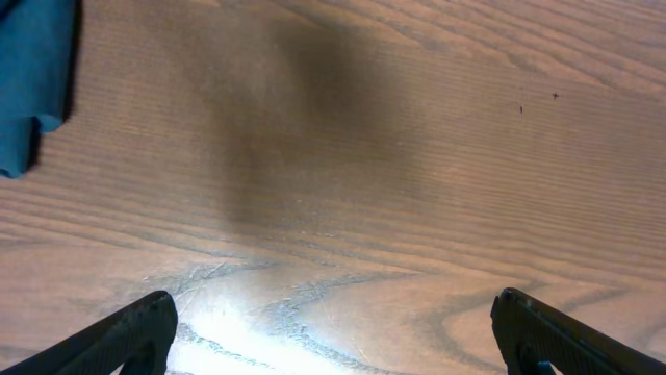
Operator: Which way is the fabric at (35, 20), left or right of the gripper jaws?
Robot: left
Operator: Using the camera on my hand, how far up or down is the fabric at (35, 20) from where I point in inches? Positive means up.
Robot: 2.9
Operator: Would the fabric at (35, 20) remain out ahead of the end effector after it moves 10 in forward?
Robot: nope
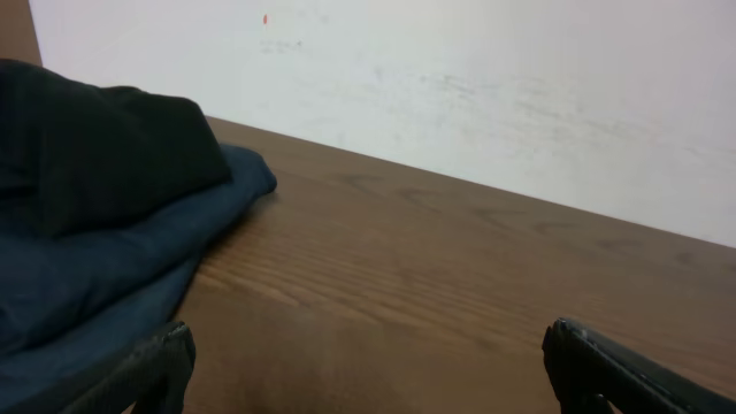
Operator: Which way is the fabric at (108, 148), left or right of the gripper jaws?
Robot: left
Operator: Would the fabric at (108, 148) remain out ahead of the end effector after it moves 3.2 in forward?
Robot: yep
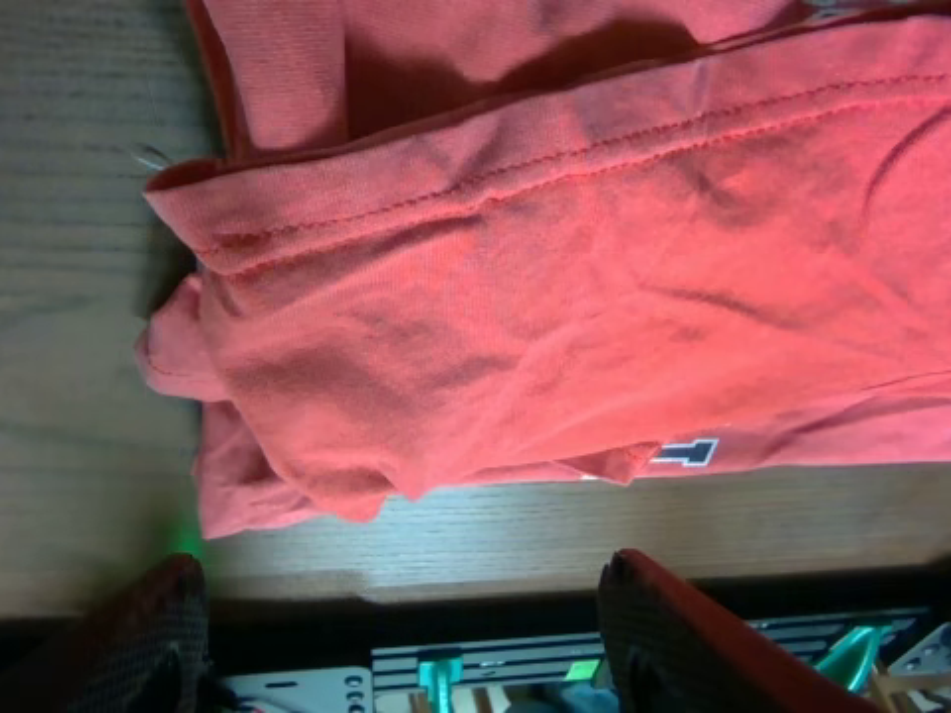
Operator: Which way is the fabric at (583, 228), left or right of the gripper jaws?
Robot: right
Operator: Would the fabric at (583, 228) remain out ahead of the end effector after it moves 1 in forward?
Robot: yep
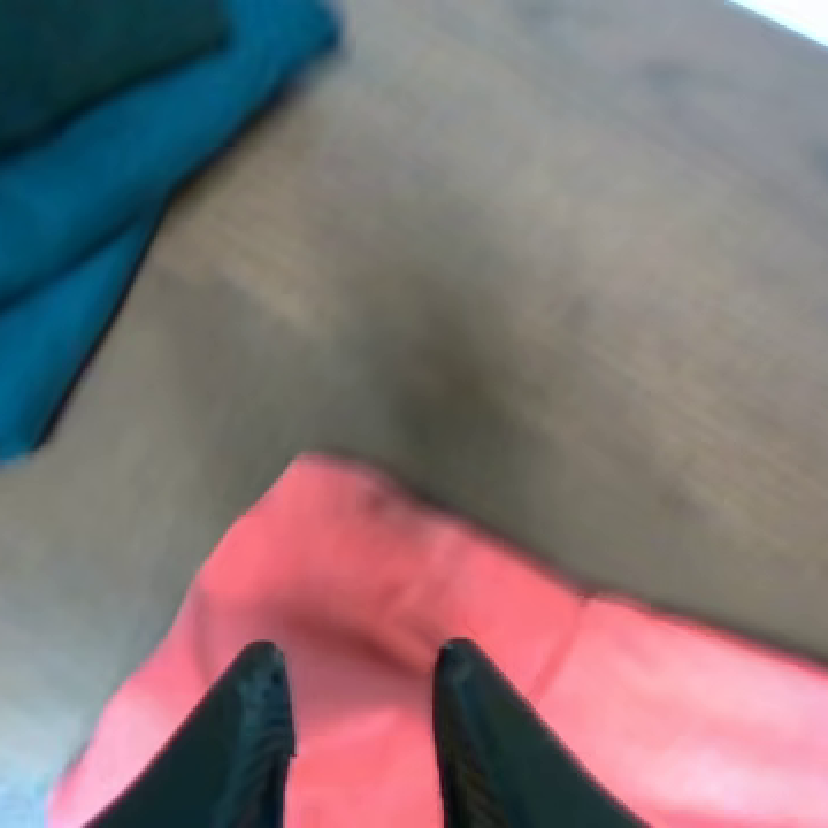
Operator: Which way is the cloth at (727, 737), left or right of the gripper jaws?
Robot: right
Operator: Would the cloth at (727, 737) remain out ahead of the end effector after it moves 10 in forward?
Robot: nope
